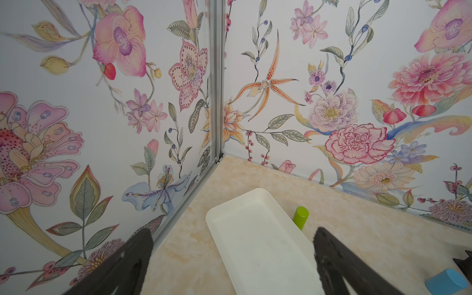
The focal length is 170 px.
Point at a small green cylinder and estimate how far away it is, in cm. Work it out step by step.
Location: (302, 213)
Endpoints: (296, 225), (304, 207)
Size in the image = √((304 - 296)² + (225 - 207)²) = 20 px
Physical size ≈ 4.7 cm
Distance from the camera = focal length · physical size / size in the image = 170 · 4.7 / 20 = 40.0 cm
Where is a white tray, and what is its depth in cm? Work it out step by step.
Location: (266, 250)
Endpoints: (226, 268), (304, 235)
Size in the image = √((304 - 226)² + (268 - 235)²) = 85 px
Physical size ≈ 18.5 cm
Distance from the camera = focal length · physical size / size in the image = 170 · 18.5 / 85 = 37.0 cm
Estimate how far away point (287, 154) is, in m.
0.588
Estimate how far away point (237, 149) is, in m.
0.665
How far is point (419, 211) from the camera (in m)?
0.502
